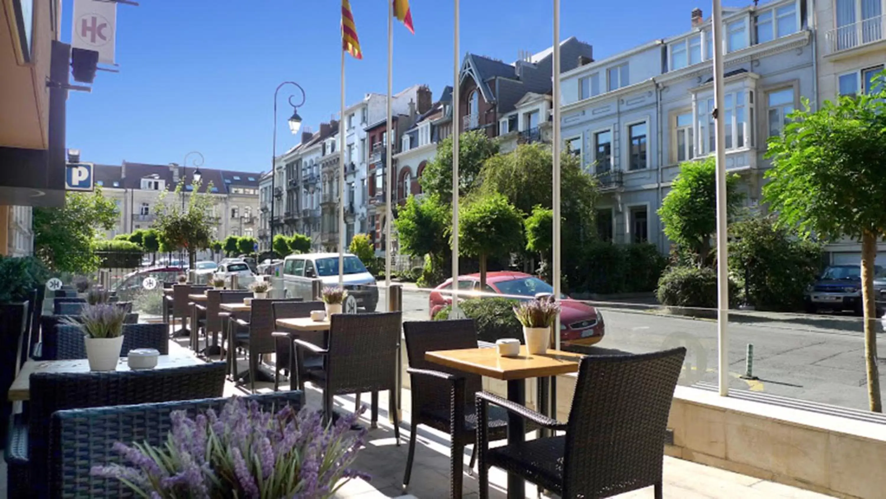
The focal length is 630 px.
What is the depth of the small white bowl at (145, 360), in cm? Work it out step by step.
Edges: (127, 358), (158, 358)
Physical size ≈ 16.8 cm
Size in pixels = 158 − 127 = 31 px
Distance from the camera = focal length × physical size ÷ size in pixels = 630 × 16.8 ÷ 31 = 341.4 cm
